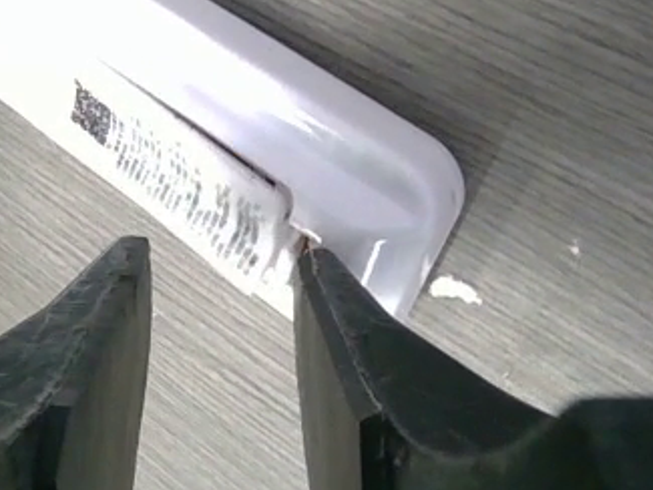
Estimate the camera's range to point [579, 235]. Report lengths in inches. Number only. 5.9
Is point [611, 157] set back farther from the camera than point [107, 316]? Yes
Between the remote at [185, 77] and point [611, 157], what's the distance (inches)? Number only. 2.9
